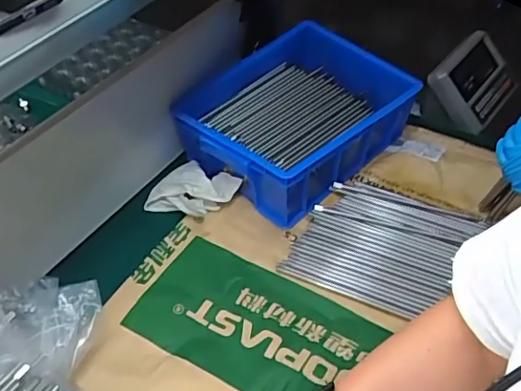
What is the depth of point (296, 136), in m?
0.878
